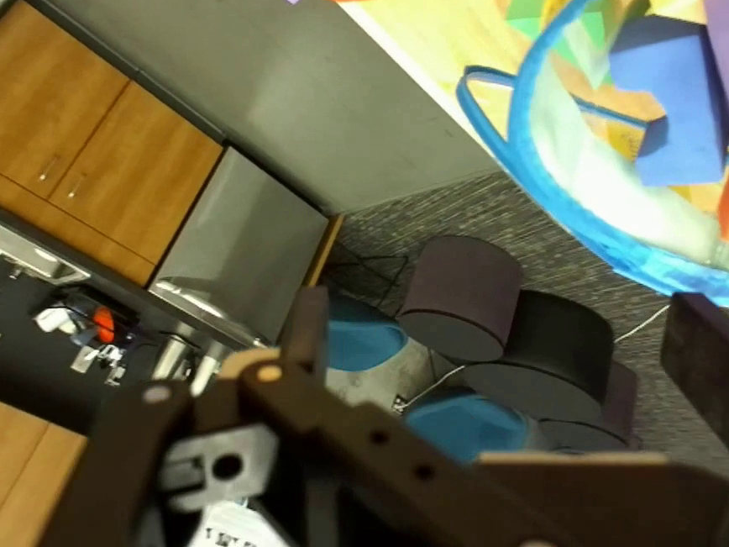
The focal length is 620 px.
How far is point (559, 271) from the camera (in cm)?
243.1
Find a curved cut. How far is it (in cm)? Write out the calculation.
Pixel: (685, 115)
Edges: (649, 17), (695, 184)
Apparent size = √((695 − 649)² + (184 − 17)²) = 173 px
Actual size ≈ 8.3 cm
Distance = focal length × actual size / apparent size = 620 × 8.3 / 173 = 29.7 cm
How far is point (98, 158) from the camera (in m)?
2.296
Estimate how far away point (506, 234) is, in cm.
235.9
